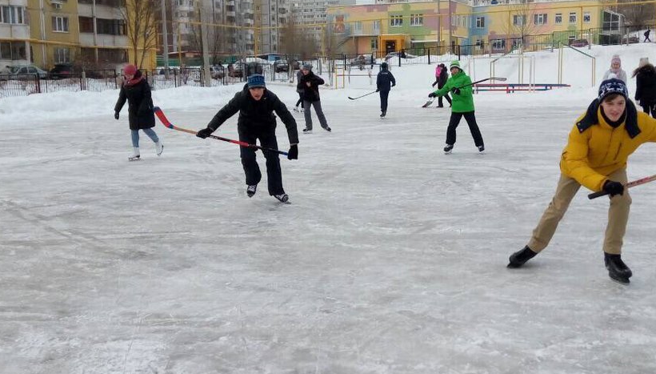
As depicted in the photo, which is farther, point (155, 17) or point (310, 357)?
point (155, 17)

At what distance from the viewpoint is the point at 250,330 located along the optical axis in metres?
4.01

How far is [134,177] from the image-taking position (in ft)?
31.6

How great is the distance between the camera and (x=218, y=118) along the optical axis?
7.58 metres

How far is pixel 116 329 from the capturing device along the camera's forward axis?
4083 mm

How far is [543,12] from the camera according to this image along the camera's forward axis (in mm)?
61423

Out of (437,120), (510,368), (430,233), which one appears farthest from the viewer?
(437,120)

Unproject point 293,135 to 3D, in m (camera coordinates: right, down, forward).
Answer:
(-0.37, -0.54, 7.47)

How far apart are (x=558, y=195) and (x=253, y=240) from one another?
103 inches

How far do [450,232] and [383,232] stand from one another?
0.60 meters

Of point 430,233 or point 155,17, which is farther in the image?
point 155,17

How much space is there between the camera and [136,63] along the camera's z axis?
52612mm

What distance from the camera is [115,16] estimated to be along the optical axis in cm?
5429

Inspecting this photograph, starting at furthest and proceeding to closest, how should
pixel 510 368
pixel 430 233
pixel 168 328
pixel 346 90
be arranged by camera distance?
pixel 346 90 > pixel 430 233 > pixel 168 328 > pixel 510 368

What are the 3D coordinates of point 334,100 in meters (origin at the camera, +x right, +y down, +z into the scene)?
(0.24, -3.44, 28.07)

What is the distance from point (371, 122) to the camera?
17.4 metres

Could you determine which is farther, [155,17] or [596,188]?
[155,17]

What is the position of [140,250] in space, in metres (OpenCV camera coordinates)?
(-1.54, 0.52, 5.89)

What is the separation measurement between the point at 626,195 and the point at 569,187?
1.20 feet

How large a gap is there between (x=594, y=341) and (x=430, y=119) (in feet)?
47.5

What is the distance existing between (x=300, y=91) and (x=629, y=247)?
1026 cm

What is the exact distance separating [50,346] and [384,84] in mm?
15535

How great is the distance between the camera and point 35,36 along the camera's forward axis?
157ft
